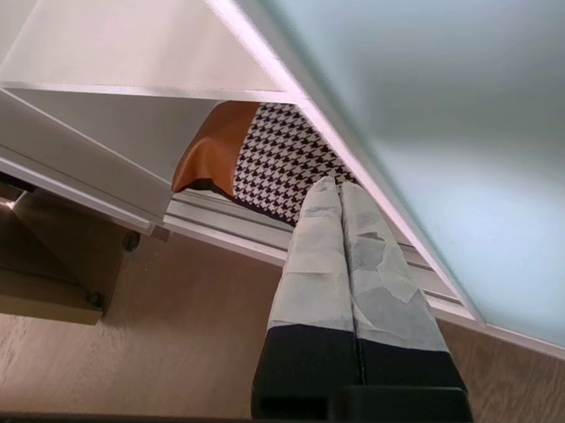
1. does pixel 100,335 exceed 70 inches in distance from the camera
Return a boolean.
False
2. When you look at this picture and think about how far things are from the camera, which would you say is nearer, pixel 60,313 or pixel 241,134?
That would be pixel 241,134.
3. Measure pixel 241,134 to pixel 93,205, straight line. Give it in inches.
Close to 16.4 inches.
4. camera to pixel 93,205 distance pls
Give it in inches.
It's about 37.8 inches away.
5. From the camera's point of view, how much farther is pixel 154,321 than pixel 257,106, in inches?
Close to 9.3 inches.
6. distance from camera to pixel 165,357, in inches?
I'd say 38.9 inches.
